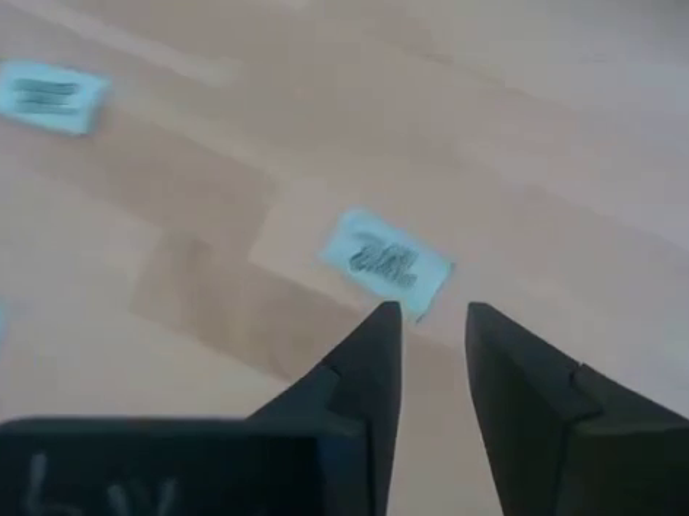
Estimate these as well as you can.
> In this picture, how far from the camera is pixel (32, 410) in centimeters? Return JSON.
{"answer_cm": 25.4}
> In this picture, how far from the camera is pixel (628, 231) in centimeters? Return JSON.
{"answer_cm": 23.3}
> In this picture, how far from the camera is pixel (517, 263) in centimeters? Return JSON.
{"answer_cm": 23.8}
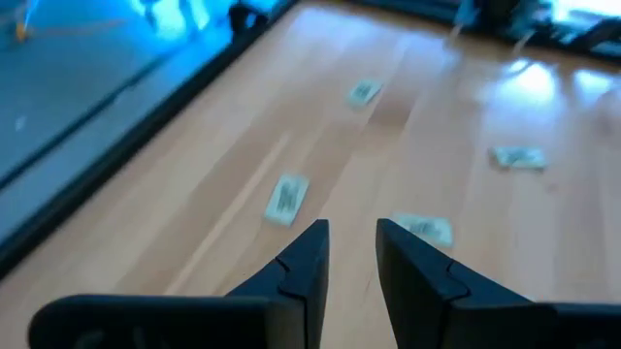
> In this picture, how far from the camera is pixel (384, 98) in centimeters? Return JSON.
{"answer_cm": 46.4}
> In this picture, how far from the camera is pixel (398, 65) in centimeters? Return JSON.
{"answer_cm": 51.4}
> In this picture, how far from the camera is pixel (367, 318) in centimeters? Return JSON.
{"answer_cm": 28.0}
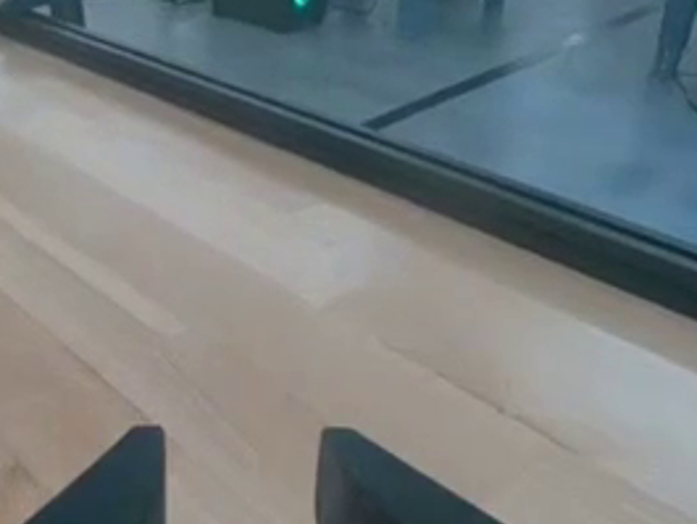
> In this picture, how far from the camera is pixel (477, 80) in centimeters? Return JSON.
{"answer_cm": 318.2}
> In this picture, how far from the camera is pixel (629, 6) in centimeters? Return JSON.
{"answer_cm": 364.5}
> In this picture, how far from the camera is pixel (361, 104) in centimeters? Return JSON.
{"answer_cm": 295.1}
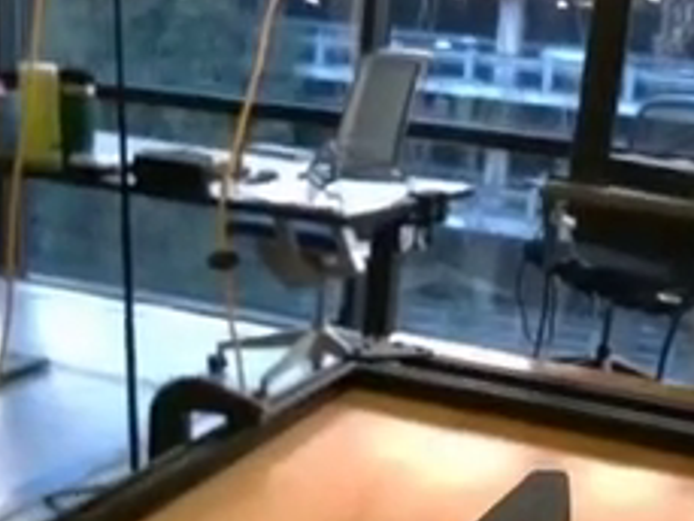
> In this picture, how far from the camera is pixel (316, 383) in centimeters? Return JSON.
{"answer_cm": 78.9}
> In this picture, how far from the camera is pixel (198, 325) in centimeters? Return JSON.
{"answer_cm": 366.6}
> In this picture, how far from the camera is pixel (595, 301) in centimeters? Return JSON.
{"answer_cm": 318.0}
